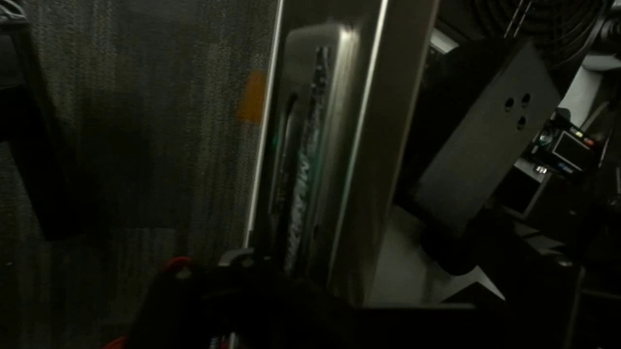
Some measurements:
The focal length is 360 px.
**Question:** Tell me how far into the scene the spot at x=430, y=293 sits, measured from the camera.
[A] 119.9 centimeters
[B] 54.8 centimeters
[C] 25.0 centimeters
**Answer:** C

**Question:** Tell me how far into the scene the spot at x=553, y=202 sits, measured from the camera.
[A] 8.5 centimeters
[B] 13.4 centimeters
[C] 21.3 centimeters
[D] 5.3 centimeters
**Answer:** C

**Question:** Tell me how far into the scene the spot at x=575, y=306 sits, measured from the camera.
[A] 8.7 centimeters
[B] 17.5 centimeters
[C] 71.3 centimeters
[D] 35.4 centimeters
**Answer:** A

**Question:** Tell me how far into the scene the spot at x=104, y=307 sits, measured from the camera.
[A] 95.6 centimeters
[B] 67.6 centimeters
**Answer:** A

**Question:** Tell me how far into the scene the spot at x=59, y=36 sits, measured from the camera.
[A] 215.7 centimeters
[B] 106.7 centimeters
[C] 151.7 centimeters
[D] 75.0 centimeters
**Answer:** D

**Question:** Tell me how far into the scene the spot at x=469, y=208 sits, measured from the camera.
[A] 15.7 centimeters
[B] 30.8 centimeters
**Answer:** A

